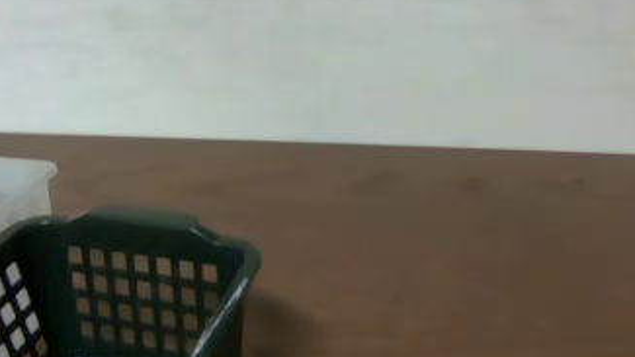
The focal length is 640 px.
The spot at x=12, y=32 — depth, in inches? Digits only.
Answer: 23.7
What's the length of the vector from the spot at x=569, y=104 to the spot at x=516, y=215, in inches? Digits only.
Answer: 6.1
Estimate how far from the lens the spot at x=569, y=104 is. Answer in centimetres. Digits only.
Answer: 58.8
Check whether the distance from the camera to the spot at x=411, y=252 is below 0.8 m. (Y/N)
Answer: Y
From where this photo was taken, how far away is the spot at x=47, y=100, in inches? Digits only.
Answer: 24.8
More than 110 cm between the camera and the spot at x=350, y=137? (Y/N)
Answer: N
